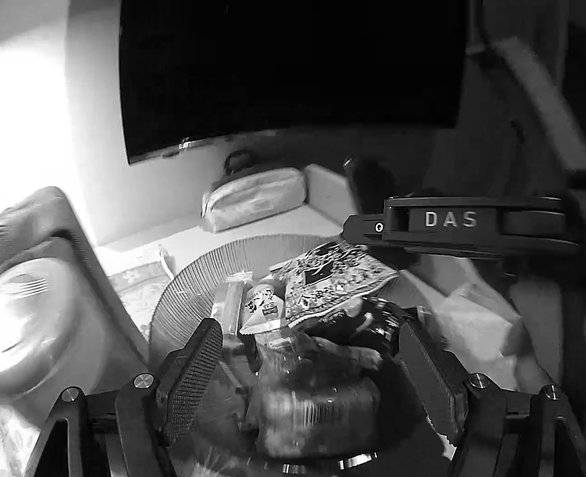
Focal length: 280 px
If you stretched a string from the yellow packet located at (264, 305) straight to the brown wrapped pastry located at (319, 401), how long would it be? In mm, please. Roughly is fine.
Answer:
135 millimeters
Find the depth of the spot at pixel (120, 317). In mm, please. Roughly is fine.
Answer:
168 millimeters
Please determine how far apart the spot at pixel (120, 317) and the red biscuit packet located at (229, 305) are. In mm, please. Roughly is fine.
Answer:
135 millimeters
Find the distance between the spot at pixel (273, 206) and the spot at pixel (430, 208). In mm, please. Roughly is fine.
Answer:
424 millimeters
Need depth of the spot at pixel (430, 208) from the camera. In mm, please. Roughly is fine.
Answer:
101 millimeters
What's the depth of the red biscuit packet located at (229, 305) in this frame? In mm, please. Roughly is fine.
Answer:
290 millimeters
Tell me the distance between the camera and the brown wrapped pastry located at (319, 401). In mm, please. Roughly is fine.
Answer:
157 millimeters
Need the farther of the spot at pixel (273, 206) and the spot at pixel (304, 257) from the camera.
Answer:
The spot at pixel (273, 206)
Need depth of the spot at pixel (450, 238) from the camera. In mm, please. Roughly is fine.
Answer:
94 millimeters
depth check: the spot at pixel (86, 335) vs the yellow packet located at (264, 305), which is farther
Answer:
The yellow packet located at (264, 305)
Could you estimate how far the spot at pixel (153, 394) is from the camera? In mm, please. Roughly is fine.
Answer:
64 millimeters
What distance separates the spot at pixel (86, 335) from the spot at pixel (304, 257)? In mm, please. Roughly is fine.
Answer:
247 millimeters
